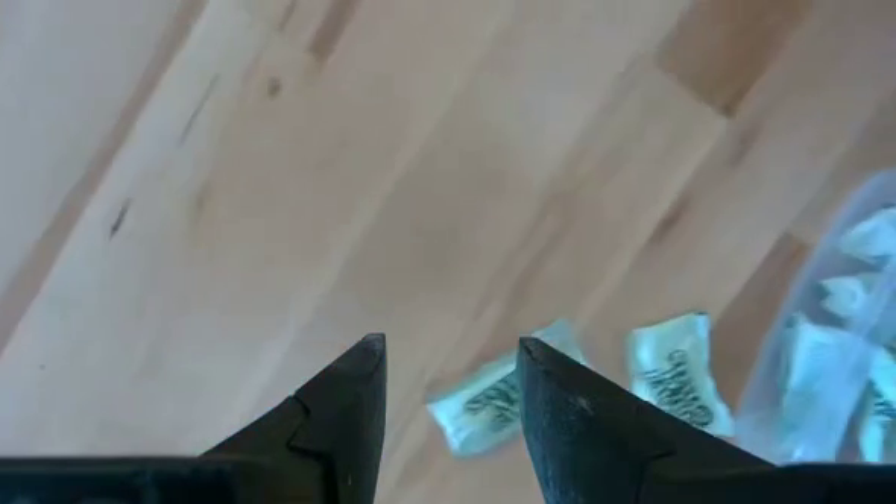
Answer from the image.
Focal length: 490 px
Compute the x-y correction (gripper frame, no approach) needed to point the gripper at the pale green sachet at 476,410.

1 cm to the right, 6 cm down

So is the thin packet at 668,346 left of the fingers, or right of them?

right

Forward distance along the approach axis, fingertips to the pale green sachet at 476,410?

6 cm

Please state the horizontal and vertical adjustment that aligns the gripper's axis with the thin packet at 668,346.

9 cm to the right, 3 cm down

